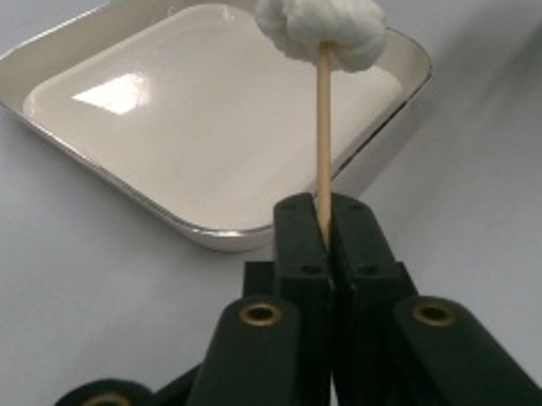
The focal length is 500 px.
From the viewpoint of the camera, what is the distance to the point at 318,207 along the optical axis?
3.95 inches

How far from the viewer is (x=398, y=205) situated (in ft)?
0.62

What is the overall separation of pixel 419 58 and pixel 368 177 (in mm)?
70

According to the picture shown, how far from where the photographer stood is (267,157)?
0.20 meters

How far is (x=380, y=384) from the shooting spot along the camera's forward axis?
0.08 m

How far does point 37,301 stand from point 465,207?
15.3 centimetres

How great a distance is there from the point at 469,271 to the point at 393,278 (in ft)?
0.35

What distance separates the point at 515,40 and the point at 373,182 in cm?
14.9

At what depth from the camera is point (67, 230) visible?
0.568 ft

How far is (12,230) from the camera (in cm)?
17.2

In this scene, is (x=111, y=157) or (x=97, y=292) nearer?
(x=97, y=292)

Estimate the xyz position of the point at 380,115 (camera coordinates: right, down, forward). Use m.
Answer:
(0.048, -0.038, 0.221)

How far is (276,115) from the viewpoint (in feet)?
0.71

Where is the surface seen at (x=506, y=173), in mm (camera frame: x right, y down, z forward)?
(96, -12, 204)

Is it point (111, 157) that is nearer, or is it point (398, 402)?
point (398, 402)

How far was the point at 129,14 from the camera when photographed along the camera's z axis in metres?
0.25

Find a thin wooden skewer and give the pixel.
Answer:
(322,127)

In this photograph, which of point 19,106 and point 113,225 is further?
point 19,106

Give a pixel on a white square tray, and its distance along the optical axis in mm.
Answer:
(8, 74), 208 mm
